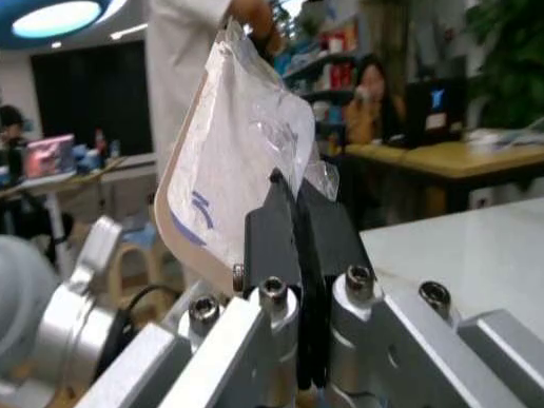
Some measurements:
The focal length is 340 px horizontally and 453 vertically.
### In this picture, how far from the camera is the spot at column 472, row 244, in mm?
641mm

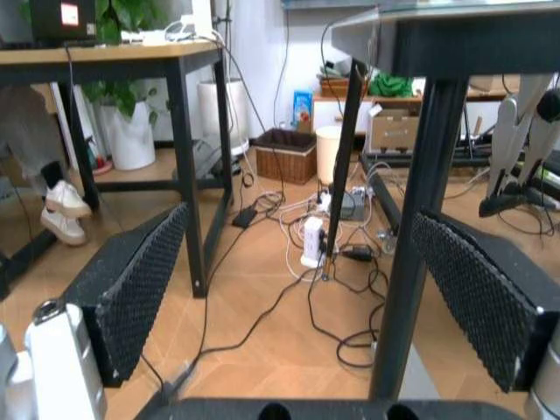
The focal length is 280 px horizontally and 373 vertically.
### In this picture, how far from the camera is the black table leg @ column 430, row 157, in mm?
342mm

